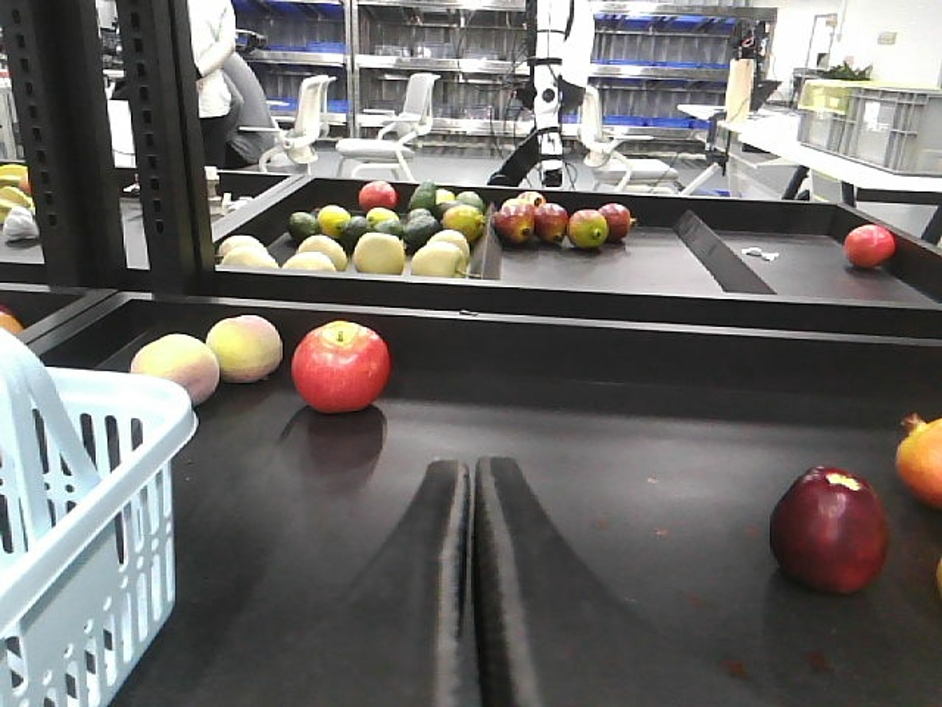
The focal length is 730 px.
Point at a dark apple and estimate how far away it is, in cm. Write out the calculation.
Position in the image: (827, 529)
Edges: (805, 584), (859, 476)
Span in pixels = sqrt((859 - 805)**2 + (584 - 476)**2) = 121 px
Real span ~ 8.5 cm
Distance = focal length * real span / span in pixels = 730 * 8.5 / 121 = 51.3 cm
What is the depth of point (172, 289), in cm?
88.2
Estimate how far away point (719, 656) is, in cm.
46.6
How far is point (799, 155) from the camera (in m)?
2.393
